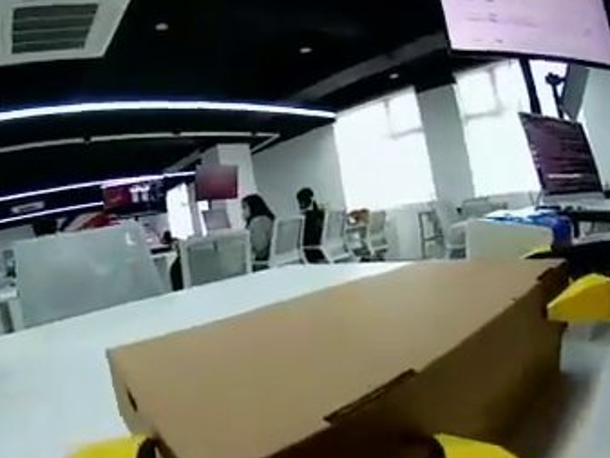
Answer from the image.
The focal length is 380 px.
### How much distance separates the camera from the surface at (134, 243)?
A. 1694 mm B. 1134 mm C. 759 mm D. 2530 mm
B

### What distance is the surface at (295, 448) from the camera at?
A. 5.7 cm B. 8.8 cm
B

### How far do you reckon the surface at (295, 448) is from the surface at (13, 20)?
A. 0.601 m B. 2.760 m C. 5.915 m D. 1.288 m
B

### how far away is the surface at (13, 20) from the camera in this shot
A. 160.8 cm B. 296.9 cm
A

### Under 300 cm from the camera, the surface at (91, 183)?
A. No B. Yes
A

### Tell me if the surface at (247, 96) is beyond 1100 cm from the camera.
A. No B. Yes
A

